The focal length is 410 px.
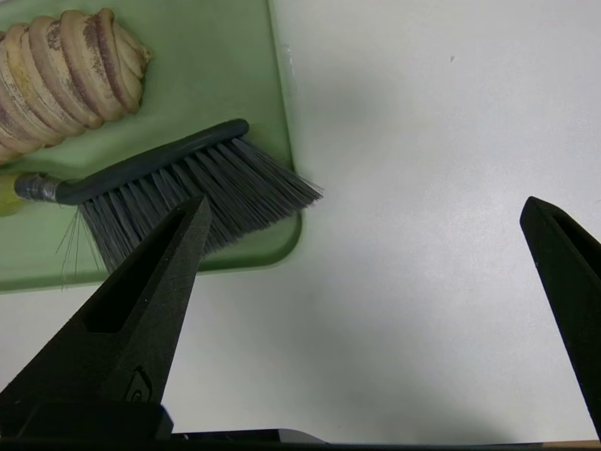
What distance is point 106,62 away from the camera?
0.788ft

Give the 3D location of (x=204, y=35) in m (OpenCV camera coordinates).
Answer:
(-0.060, -0.120, 0.261)

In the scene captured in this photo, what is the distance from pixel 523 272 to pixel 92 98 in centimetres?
29.4

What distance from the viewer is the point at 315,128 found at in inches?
10.44

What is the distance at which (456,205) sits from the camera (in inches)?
10.31

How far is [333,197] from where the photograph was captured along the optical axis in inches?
10.80

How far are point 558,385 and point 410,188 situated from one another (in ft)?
0.601

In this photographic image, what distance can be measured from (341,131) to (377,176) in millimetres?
37

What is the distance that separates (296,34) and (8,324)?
12.61 inches

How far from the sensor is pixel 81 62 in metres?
0.238

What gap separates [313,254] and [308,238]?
12 mm

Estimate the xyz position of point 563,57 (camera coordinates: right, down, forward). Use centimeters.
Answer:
(15.7, -10.0, 23.1)

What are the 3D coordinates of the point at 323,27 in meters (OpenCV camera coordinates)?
(0.014, -0.122, 0.250)

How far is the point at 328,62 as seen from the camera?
0.254 m

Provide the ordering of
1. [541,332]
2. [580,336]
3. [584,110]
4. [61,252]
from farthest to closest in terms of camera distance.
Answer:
[61,252]
[541,332]
[584,110]
[580,336]

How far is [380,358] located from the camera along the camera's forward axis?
0.298m

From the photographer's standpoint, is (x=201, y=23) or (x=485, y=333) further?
(x=485, y=333)

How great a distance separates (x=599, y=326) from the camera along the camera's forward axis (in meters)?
0.074

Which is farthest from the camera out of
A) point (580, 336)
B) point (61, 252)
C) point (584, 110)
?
point (61, 252)

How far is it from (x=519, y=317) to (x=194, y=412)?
0.865ft

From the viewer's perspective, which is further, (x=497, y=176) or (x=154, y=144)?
(x=154, y=144)

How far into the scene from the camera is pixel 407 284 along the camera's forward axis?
0.281 m

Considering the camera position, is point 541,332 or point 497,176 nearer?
point 497,176
